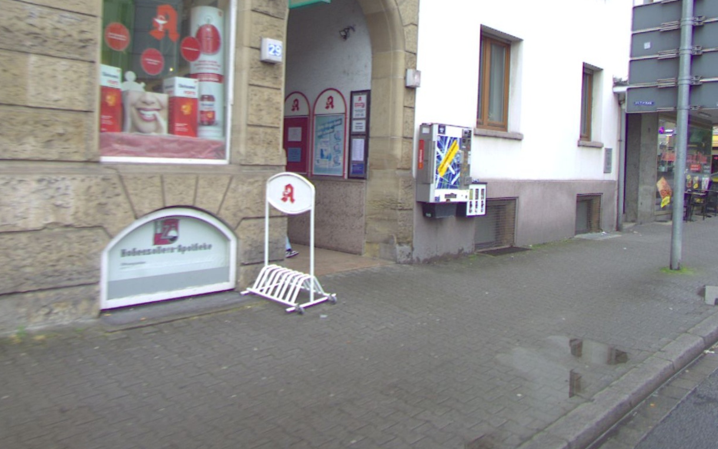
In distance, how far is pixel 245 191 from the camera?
582cm

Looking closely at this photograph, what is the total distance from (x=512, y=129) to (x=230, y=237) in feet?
20.9

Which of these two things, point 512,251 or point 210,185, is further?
point 512,251

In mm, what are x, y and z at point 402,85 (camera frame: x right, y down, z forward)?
(570, -1796, 7792)

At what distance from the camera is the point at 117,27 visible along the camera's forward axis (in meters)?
4.88

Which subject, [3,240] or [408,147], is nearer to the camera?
[3,240]

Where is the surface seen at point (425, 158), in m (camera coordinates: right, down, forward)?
(0.87, -0.85, 7.91)

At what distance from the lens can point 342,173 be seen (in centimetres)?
850

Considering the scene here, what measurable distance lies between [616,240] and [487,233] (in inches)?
134

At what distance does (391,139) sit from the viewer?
7913mm

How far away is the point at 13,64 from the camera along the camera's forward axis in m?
4.07

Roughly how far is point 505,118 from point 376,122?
11.0 feet

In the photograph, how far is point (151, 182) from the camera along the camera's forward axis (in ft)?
16.5

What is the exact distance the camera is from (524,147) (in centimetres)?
1049

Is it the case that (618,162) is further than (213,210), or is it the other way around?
(618,162)

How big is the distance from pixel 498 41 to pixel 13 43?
8.17m

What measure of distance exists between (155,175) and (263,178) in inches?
49.8

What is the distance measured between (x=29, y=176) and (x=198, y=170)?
5.19 feet

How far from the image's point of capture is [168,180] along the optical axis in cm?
514

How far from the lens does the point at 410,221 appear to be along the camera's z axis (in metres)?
8.07

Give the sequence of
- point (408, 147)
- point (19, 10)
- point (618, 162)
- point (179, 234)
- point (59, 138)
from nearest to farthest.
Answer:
1. point (19, 10)
2. point (59, 138)
3. point (179, 234)
4. point (408, 147)
5. point (618, 162)

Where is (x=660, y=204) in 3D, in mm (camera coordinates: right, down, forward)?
(7771, -557, 16312)

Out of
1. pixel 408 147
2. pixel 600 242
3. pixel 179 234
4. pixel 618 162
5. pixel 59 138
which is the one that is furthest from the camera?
pixel 618 162
